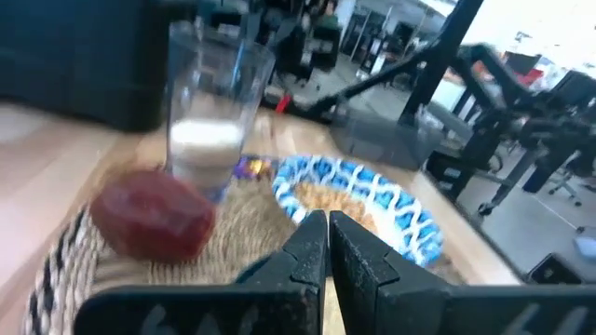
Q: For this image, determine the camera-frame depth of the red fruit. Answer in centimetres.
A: 19.1
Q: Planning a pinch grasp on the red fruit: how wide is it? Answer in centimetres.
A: 7.4
